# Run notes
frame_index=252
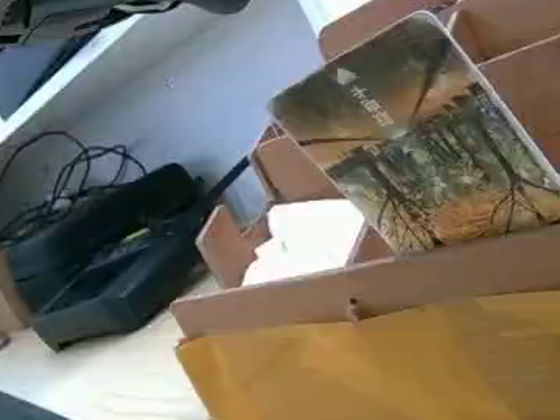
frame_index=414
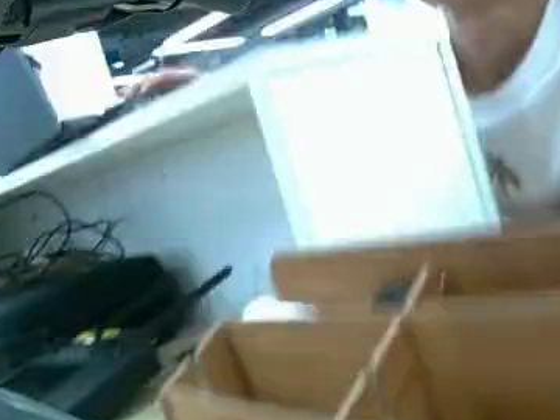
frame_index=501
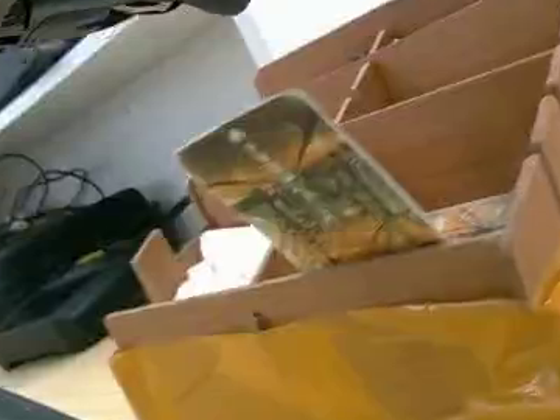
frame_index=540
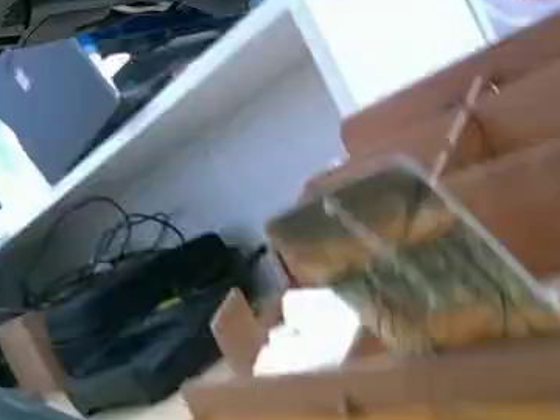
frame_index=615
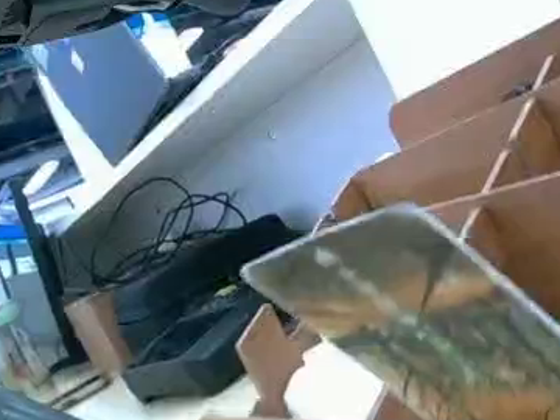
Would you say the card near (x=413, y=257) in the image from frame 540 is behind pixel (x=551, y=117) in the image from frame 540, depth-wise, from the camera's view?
No
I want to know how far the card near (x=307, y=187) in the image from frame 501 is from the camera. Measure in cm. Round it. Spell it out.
Seventeen centimetres
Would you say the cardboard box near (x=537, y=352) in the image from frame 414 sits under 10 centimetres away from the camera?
No
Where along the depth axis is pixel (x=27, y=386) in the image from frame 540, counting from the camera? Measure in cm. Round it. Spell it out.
Eighty-two centimetres
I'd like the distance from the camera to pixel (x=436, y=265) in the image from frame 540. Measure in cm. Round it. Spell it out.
Fourteen centimetres
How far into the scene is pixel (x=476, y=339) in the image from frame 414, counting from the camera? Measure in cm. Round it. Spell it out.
Twenty-one centimetres
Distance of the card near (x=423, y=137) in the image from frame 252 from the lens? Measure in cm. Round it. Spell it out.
Fourteen centimetres
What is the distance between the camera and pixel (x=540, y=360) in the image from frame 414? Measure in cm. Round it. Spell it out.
Twenty centimetres
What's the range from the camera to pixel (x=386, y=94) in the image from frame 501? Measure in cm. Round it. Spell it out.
Twenty-nine centimetres
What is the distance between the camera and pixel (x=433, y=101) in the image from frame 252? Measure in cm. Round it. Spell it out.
Thirteen centimetres
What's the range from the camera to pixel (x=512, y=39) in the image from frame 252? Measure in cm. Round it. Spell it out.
Twenty-four centimetres
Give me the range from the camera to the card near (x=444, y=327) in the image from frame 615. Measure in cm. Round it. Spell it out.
Eleven centimetres
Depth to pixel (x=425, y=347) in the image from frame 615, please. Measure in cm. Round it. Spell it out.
Eleven centimetres
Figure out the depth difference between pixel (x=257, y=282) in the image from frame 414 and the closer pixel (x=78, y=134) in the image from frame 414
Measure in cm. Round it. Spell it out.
Fourteen centimetres
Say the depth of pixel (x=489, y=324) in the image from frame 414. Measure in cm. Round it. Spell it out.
Twenty-one centimetres
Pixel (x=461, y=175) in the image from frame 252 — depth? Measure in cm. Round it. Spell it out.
Fourteen centimetres
